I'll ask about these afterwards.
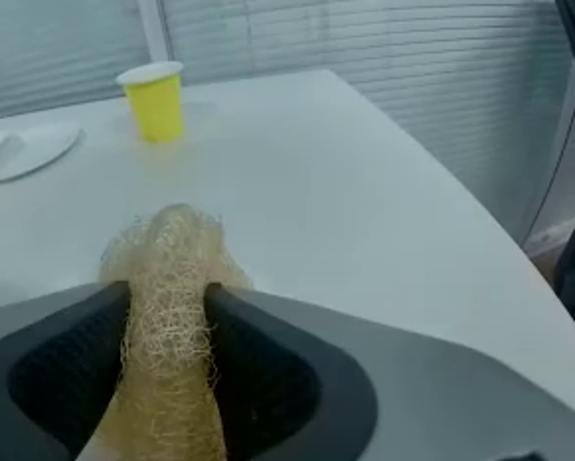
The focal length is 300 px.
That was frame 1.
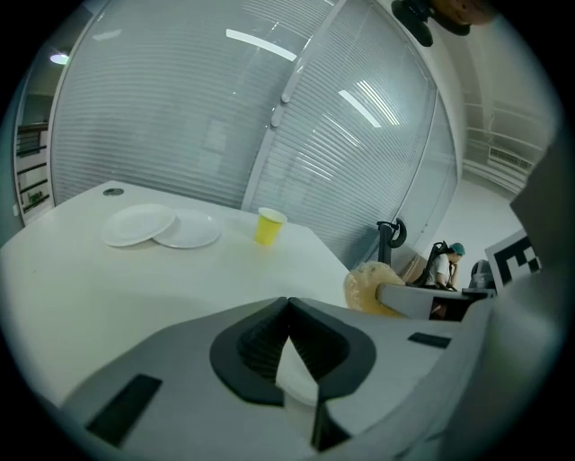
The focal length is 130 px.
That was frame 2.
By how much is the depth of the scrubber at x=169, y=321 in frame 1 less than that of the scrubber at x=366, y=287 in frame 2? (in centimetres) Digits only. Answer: 5.5
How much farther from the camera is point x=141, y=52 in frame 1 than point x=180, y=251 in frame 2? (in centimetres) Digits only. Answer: 21.0
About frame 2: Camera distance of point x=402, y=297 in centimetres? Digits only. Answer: 9.6
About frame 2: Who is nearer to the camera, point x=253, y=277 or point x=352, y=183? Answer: point x=253, y=277
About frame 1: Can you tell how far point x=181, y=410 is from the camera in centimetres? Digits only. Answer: 10.1
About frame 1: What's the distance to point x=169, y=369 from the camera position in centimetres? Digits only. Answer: 9.6
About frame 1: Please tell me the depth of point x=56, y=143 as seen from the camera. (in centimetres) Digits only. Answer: 27.3
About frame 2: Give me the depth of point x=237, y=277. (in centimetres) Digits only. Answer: 20.5
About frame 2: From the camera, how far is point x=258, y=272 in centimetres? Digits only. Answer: 23.3
